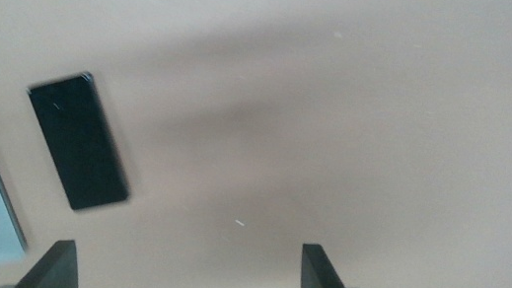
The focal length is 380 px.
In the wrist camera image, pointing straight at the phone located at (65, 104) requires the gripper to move up.
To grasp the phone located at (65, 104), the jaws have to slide left.
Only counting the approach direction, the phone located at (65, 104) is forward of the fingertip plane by 26.4 centimetres.
